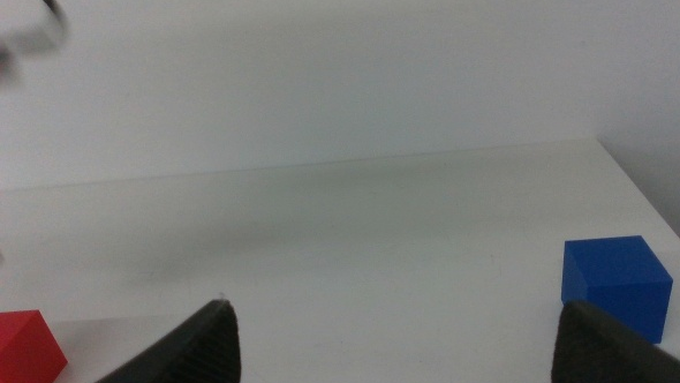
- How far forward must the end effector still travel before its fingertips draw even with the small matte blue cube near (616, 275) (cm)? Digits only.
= 17.9
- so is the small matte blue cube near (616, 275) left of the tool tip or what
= no
